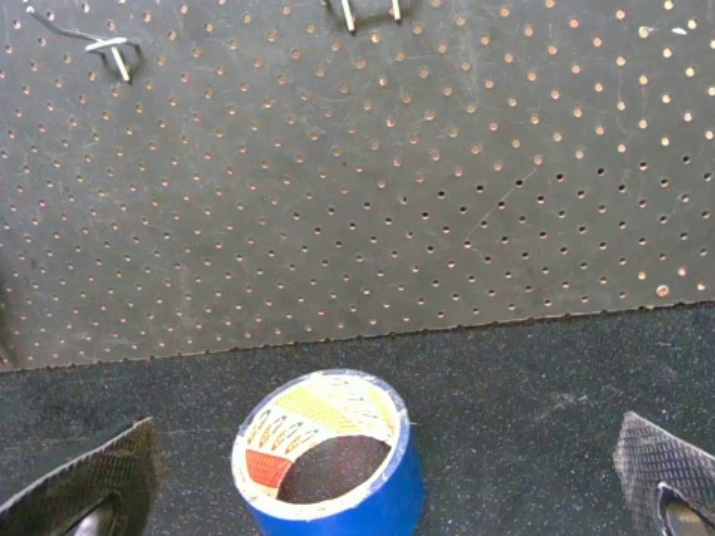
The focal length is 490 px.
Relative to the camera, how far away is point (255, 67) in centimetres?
31.3

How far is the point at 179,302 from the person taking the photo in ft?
1.297

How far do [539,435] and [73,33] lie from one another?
38.1 cm

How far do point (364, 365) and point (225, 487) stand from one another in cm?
11.8

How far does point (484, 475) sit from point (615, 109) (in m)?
0.225

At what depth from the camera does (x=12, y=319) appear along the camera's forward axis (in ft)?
1.418

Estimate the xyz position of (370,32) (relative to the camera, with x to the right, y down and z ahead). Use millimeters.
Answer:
(8, -141, 292)

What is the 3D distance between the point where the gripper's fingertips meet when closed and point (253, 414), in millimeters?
182

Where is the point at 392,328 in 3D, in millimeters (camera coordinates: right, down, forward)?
(27, 46, 369)

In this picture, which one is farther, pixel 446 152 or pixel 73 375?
pixel 73 375

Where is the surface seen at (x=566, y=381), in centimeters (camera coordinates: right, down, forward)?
(12.9, 7.0, 29.1)

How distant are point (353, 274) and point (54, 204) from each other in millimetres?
232

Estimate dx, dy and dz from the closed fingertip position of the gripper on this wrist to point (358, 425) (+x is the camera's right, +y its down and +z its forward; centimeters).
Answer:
(-0.6, 6.2, 19.1)

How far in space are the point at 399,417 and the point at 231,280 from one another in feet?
0.642

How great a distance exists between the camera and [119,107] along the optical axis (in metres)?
0.341

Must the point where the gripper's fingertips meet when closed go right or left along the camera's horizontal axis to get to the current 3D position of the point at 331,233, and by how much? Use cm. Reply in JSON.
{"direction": "left", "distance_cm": 2.5}

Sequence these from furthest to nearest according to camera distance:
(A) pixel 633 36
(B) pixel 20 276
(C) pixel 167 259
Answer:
1. (B) pixel 20 276
2. (C) pixel 167 259
3. (A) pixel 633 36

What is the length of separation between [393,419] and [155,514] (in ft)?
0.502

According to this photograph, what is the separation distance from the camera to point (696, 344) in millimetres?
290

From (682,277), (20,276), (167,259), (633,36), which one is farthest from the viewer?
(20,276)

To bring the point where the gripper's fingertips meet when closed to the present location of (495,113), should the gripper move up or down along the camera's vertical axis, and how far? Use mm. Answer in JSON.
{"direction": "up", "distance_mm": 127}

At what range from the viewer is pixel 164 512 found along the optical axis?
282mm

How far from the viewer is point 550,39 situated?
10.82 inches

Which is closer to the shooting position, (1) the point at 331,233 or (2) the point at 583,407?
(2) the point at 583,407

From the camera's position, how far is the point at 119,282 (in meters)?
0.398

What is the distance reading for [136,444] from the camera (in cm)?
9.1

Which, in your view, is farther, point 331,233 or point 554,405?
point 331,233
